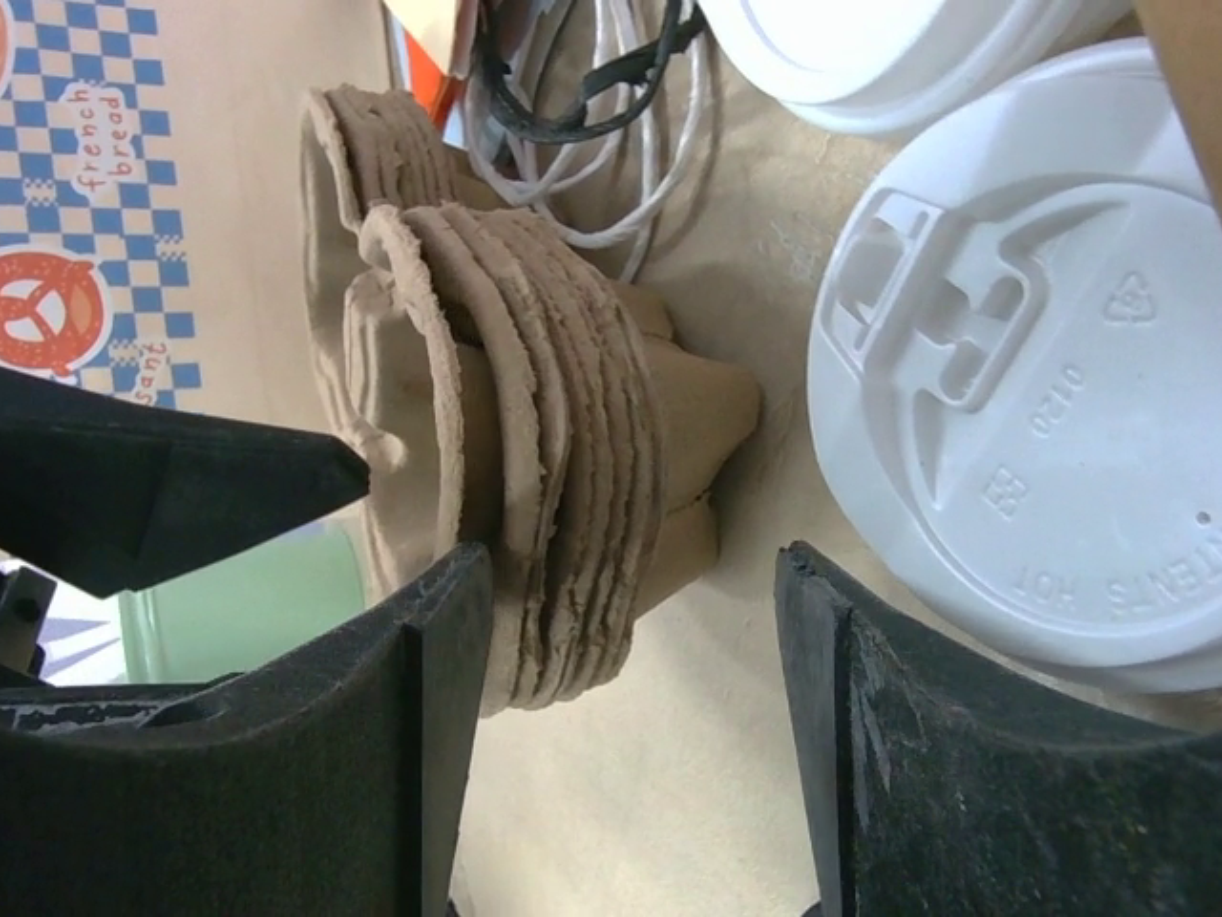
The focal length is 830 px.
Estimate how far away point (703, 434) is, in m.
0.18
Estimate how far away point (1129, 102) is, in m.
0.10
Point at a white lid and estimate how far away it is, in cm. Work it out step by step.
Position in the image: (1074, 476)
Endpoints: (929, 131), (1172, 688)
Span in pixels = sqrt((1172 - 929)^2 + (688 - 131)^2) = 608 px
Physical span ≈ 8.3 cm
Depth = focal length * physical span / span in pixels = 830 * 8.3 / 608 = 11.3 cm
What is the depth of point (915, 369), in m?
0.13
